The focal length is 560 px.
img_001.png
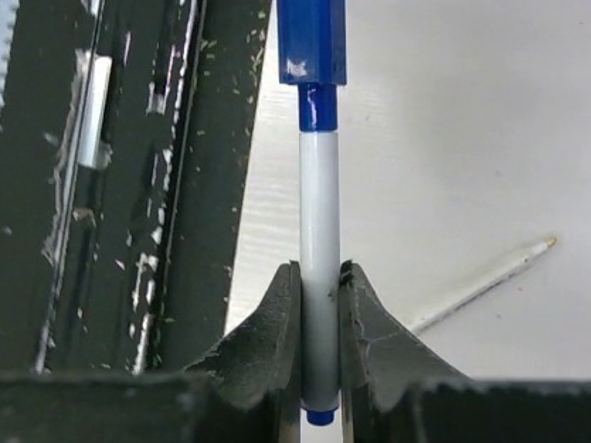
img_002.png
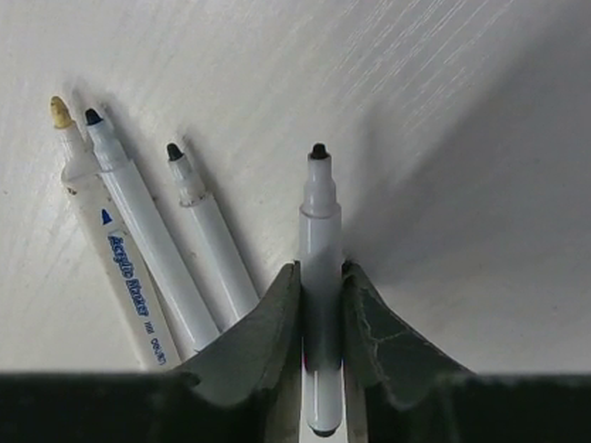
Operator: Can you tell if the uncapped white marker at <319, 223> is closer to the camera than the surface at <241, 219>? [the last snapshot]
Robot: yes
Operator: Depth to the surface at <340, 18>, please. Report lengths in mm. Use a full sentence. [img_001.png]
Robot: Judging by eye, the surface at <340, 18> is 121 mm from the camera.
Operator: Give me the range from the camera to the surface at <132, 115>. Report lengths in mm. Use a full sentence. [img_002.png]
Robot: Along the camera's viewing axis, the surface at <132, 115> is 139 mm out.
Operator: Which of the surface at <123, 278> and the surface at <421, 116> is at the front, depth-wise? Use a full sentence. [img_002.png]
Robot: Between the surface at <123, 278> and the surface at <421, 116>, the one that comes first in depth is the surface at <421, 116>.
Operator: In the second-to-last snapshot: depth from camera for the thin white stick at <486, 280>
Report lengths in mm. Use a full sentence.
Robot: The image puts the thin white stick at <486, 280> at a depth of 316 mm.
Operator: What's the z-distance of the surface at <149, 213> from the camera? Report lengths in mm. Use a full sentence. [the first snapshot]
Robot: From where the picture was taken, the surface at <149, 213> is about 345 mm away.
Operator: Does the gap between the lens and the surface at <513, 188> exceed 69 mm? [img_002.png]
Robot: yes
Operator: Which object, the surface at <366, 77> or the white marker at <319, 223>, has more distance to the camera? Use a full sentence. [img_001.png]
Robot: Of the surface at <366, 77> and the white marker at <319, 223>, the more remote from the camera is the surface at <366, 77>.
